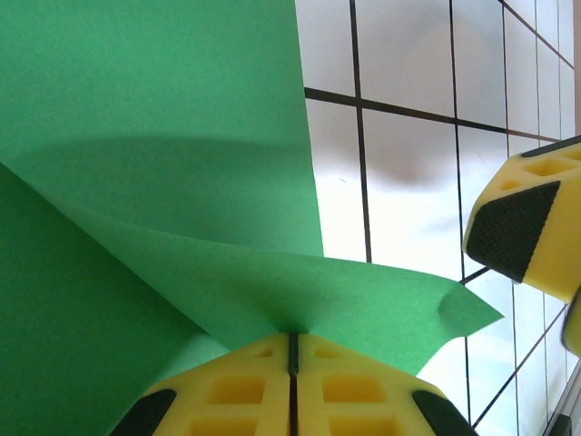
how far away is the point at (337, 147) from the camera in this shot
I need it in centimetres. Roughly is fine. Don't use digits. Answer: Fourteen centimetres
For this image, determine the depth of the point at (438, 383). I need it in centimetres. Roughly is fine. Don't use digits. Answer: Twenty centimetres
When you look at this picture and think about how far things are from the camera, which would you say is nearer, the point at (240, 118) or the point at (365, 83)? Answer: The point at (240, 118)
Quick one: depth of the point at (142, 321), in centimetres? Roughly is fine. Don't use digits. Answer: Nine centimetres
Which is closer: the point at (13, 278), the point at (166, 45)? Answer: The point at (13, 278)
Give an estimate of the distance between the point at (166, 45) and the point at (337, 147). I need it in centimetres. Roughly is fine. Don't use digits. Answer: Seven centimetres
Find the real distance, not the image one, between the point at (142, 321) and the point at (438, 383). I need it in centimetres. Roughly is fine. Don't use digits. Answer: Eighteen centimetres
